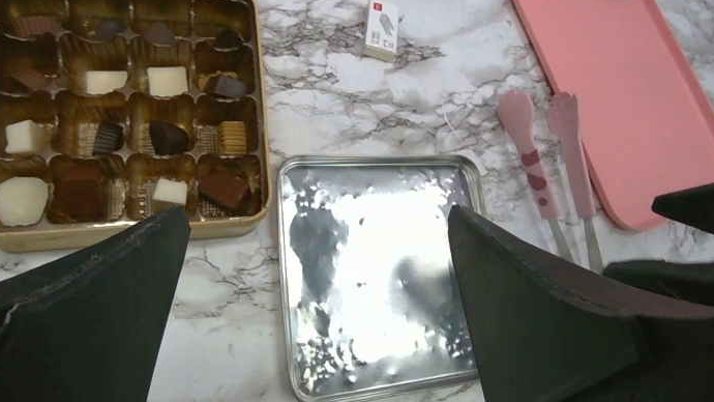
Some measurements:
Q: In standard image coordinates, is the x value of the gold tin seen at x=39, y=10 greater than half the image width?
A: no
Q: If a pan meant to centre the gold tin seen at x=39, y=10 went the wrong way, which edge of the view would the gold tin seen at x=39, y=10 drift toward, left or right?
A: left
